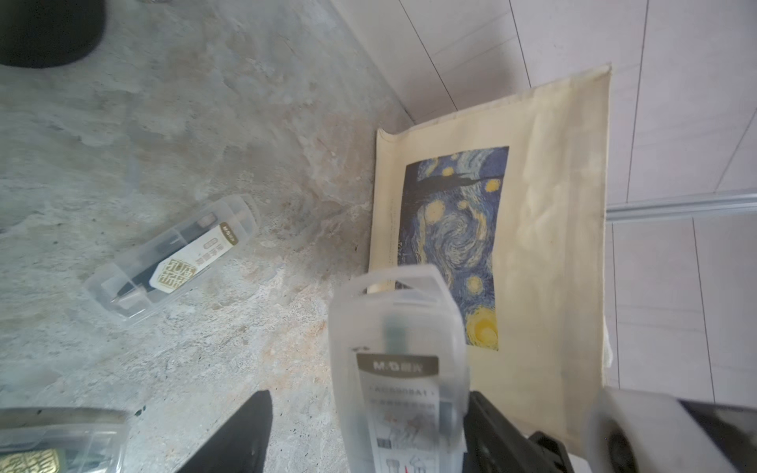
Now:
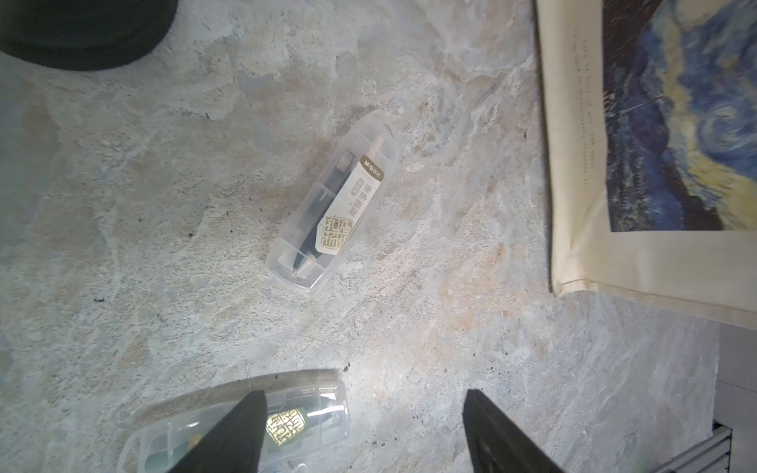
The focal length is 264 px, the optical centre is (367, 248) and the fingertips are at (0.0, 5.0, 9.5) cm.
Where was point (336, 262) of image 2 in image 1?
[167, 301]
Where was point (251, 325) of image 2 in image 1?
[32, 345]
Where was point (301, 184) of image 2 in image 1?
[157, 224]
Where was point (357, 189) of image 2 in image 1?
[210, 244]
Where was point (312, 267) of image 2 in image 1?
[138, 299]
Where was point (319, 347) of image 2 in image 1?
[114, 383]
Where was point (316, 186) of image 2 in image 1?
[171, 231]
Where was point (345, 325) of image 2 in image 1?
[155, 365]
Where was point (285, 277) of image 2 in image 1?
[102, 302]
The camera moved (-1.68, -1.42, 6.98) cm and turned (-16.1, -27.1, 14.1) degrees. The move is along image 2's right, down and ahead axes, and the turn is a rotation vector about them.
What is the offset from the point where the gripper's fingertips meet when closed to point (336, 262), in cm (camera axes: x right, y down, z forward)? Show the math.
In image 1: (167, 301)
Lens distortion: small, but non-square pixels can throw off triangulation
Depth by eye ≈ 19.4 cm
Right of the camera = (x − centre x) × depth / focal length = (336 − 367) × 19.4 / 264 = -2.3 cm
Down from the camera = (y − centre y) × depth / focal length = (262 − 248) × 19.4 / 264 = 1.0 cm
Offset = (right, down, depth) − fingertips = (-2.3, 1.0, 19.4) − (0.0, 5.0, 9.5) = (-2.3, -4.0, 9.9) cm
Would the fingertips close on that exact spot? no
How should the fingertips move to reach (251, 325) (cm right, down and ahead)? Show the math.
In image 1: (32, 345)
Lens distortion: small
Without the rotation = (32, 345) rotated by (16.1, 27.1, -14.1) degrees = (268, 288)
Parallax in y = 288 − 325 = -37 px
Pixels from centre = 288 − 248 = 40 px
Depth = (focal length × move down − pixels from centre × move ahead) / parallax = (264 × (-1.42) − 40 × 6.98) / (-37) = (-374.88 − 279.2) / (-37) = -654.08 / (-37) = 17.7 cm
Right of the camera ≈ -7.8 cm
Down from the camera ≈ 4.8 cm
Offset = (right, down, depth) − fingertips = (-7.8, 4.8, 17.7) − (0.0, 5.0, 9.5) = (-7.8, -0.2, 8.2) cm
Would the fingertips close on that exact spot? no
